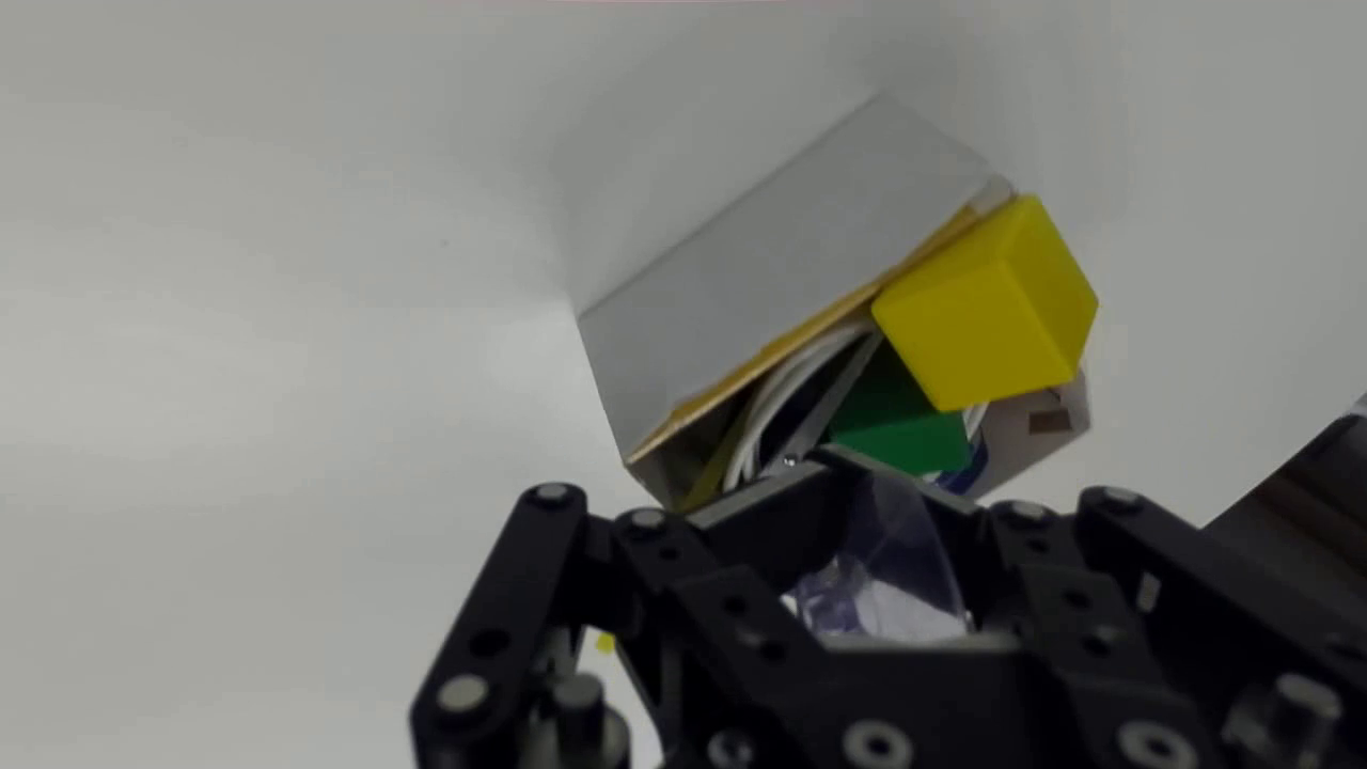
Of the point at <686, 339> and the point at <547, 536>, the point at <547, 536> is higher.
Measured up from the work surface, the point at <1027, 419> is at 0.077 m.
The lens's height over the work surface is 0.291 m.
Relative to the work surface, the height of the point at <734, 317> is 0.071 m.
